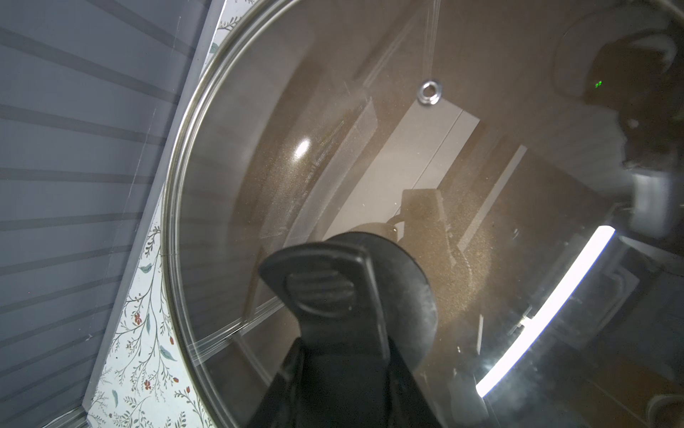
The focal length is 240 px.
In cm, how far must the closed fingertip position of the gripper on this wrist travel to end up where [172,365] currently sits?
35.7

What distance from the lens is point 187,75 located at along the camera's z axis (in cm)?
29.5

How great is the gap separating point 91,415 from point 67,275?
0.272m

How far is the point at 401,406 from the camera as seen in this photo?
0.062 m

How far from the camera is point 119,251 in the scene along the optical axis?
0.357 metres

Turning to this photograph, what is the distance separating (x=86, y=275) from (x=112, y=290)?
59mm

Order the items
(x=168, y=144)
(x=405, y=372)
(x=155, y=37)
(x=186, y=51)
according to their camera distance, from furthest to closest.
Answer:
(x=168, y=144) → (x=186, y=51) → (x=155, y=37) → (x=405, y=372)

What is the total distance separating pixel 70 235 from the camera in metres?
0.293

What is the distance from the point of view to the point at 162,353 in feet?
1.082

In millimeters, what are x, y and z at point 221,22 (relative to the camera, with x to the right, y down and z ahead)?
(-126, -187, 250)

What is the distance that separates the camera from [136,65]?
0.830 ft

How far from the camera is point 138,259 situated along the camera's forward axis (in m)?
0.345

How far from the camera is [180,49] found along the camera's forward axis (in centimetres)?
27.6

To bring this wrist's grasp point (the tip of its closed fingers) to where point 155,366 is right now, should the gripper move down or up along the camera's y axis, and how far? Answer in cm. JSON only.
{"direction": "down", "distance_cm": 15.3}

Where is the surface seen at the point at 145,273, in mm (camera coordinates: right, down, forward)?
(-270, 77, 328)

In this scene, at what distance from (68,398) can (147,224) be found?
38.1 cm

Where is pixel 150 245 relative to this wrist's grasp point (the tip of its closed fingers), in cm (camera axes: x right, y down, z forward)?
(-25.6, -1.0, 22.4)

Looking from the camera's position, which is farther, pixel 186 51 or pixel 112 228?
pixel 112 228

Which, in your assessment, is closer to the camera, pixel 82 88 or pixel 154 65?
pixel 82 88

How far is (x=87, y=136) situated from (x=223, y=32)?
17.8 centimetres

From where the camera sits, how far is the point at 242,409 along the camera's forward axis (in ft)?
0.482

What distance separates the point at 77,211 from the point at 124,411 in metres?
0.308

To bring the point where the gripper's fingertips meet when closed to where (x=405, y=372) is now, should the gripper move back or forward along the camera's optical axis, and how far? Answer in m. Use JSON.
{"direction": "back", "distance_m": 0.023}

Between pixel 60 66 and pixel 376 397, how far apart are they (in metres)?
0.341

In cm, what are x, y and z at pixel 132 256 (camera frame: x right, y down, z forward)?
(-31.4, 6.2, 35.8)

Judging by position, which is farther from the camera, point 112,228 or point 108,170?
point 112,228

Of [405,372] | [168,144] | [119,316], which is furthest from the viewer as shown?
[119,316]
